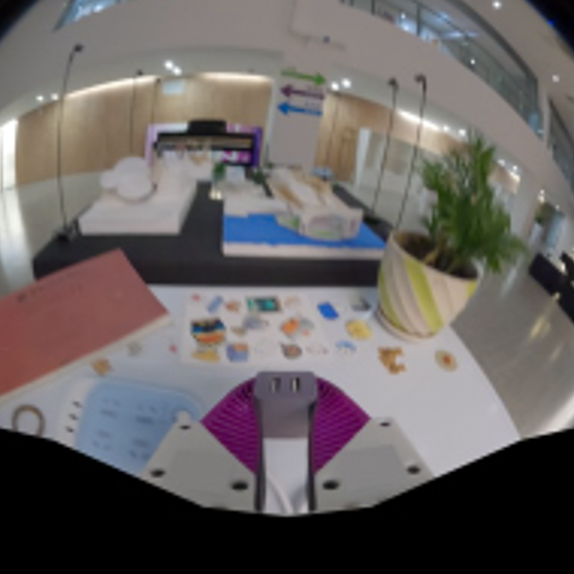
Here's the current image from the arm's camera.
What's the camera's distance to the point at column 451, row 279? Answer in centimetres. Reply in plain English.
Looking through the camera, the point at column 451, row 279 is about 31.7 centimetres away.
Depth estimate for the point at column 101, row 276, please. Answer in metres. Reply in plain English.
The camera is separated from the point at column 101, row 276 by 0.423 metres.
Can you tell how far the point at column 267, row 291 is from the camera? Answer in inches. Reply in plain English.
The estimated depth of the point at column 267, row 291 from the camera is 19.3 inches.
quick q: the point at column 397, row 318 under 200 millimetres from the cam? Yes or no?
no
